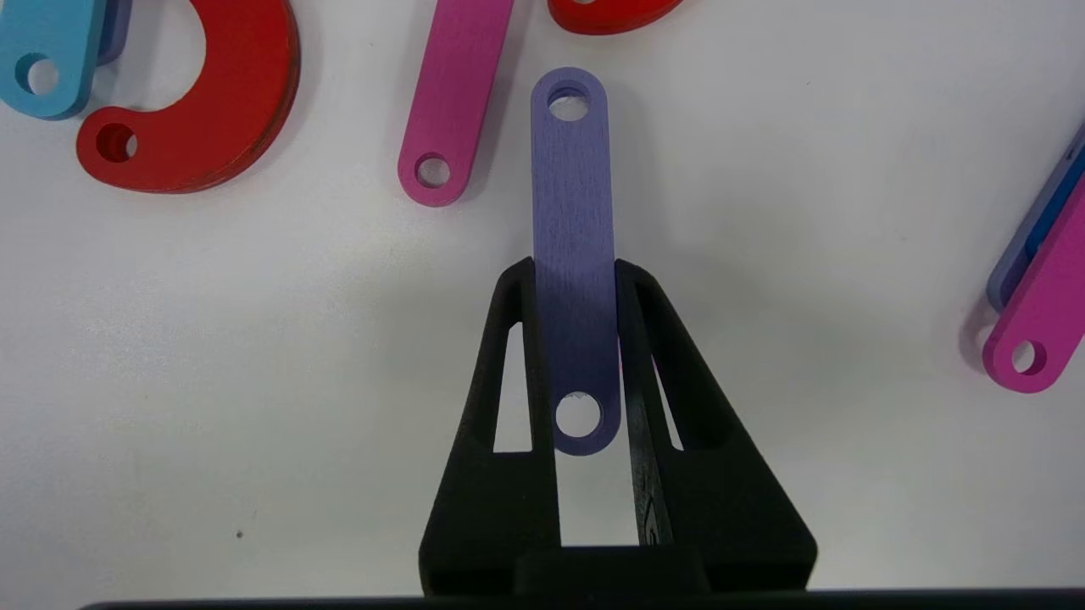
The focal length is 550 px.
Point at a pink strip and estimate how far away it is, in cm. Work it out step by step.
Pixel: (469, 28)
Opposite edges: (416, 89), (486, 107)
Size in the image = sqrt((486 - 416)**2 + (107 - 89)**2) = 72 px
Real size ~ 1.8 cm
Depth = focal length * real size / size in the image = 550 * 1.8 / 72 = 13.8 cm
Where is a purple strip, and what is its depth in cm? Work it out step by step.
Pixel: (570, 142)
Opposite edges: (535, 263), (614, 259)
Size in the image = sqrt((614 - 535)**2 + (263 - 259)**2) = 79 px
Real size ~ 1.7 cm
Depth = focal length * real size / size in the image = 550 * 1.7 / 79 = 11.8 cm
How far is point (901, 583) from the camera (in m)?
0.154
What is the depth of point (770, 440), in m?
0.150
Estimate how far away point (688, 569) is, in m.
0.057
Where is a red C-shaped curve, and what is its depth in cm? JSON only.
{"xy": [205, 136], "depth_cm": 13.2}
